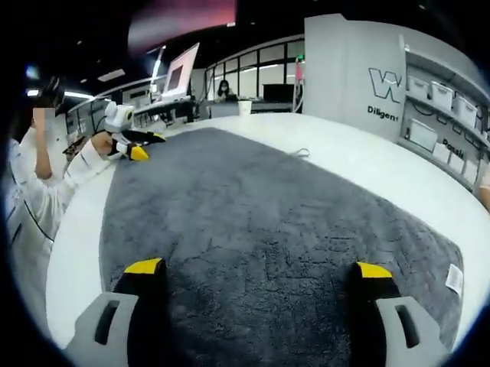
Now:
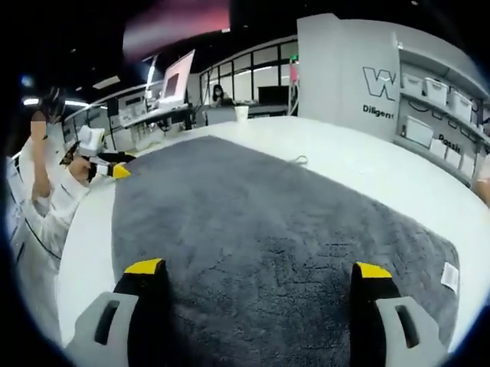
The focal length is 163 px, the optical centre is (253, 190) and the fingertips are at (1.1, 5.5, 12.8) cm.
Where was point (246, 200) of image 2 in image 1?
[240, 189]
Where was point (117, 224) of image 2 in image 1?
[109, 209]
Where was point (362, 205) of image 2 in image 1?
[364, 199]
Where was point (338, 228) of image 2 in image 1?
[337, 221]
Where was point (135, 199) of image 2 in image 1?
[131, 184]
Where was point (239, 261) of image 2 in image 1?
[226, 251]
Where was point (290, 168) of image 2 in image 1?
[291, 160]
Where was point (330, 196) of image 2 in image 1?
[331, 189]
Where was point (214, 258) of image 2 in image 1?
[200, 248]
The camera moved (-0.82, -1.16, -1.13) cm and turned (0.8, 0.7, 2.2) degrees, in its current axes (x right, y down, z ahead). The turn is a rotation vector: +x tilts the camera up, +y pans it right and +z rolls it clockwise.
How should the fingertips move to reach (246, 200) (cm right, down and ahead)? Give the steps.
Same point in image 1: (240, 189)
Lens distortion: small
Corrected for the turn = (240, 189) rotated by (-0.8, -0.7, -2.2) degrees = (238, 192)
Disparity in x = 238 − 246 = -8 px, too small to triangulate
Depth by eye ≈ 21.5 cm
Right of the camera = (x − centre x) × depth ÷ focal length = (246 − 253) × 21.5 ÷ 163 = -0.9 cm
Down from the camera = (y − centre y) × depth ÷ focal length = (200 − 190) × 21.5 ÷ 163 = 1.3 cm
Offset = (right, down, depth) − fingertips = (-0.9, 1.3, 21.5) − (1.1, 5.5, 12.8) = (-2.0, -4.2, 8.7) cm
Between the fingers? no
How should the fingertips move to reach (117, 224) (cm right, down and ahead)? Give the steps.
Same point in image 1: (109, 209)
Lens distortion: too large to triangulate
Depth by eye ≈ 17.0 cm
Right of the camera ≈ -19.8 cm
Down from the camera ≈ 5.0 cm
Offset = (right, down, depth) − fingertips = (-19.8, 5.0, 17.0) − (1.1, 5.5, 12.8) = (-20.9, -0.5, 4.2) cm
Between the fingers? no
